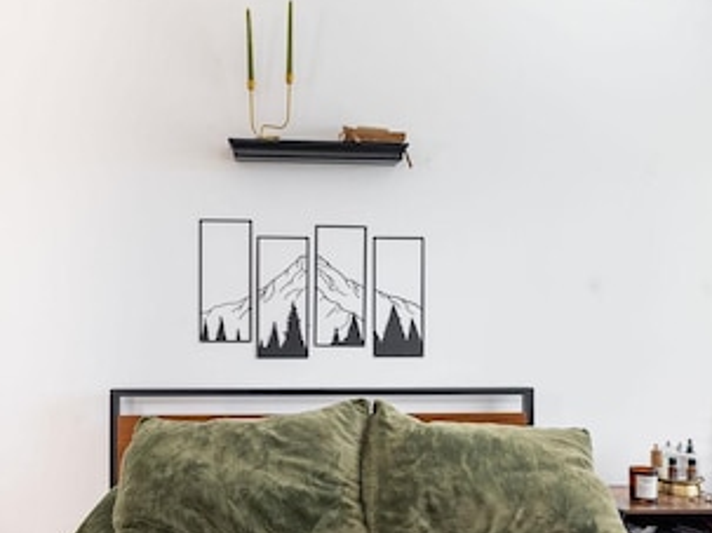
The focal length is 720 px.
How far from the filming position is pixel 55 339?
2.51 metres

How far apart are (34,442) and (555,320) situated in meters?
1.96

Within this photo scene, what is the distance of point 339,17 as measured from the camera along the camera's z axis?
273 cm

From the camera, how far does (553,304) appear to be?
2741 mm

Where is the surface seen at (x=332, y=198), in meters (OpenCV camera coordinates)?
(-0.09, -0.24, 2.68)

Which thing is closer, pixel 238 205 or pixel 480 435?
pixel 480 435

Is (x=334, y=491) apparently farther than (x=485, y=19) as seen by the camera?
No

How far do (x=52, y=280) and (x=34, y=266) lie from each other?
8cm

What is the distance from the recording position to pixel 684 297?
2.80 meters

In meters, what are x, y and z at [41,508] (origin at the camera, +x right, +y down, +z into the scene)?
(-1.13, 0.87, 2.45)

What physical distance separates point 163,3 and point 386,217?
1.10 meters

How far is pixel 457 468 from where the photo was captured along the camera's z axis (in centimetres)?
189

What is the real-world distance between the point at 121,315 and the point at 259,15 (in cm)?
119

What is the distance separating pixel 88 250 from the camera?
100 inches

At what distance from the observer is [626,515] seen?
7.73 ft

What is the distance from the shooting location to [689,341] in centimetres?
279

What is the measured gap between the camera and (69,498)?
2.46 metres

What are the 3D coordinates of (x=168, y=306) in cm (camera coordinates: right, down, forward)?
(-68, 15, 257)

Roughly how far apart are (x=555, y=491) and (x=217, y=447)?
911 mm

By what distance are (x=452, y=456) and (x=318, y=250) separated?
1.01 meters

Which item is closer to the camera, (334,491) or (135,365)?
(334,491)
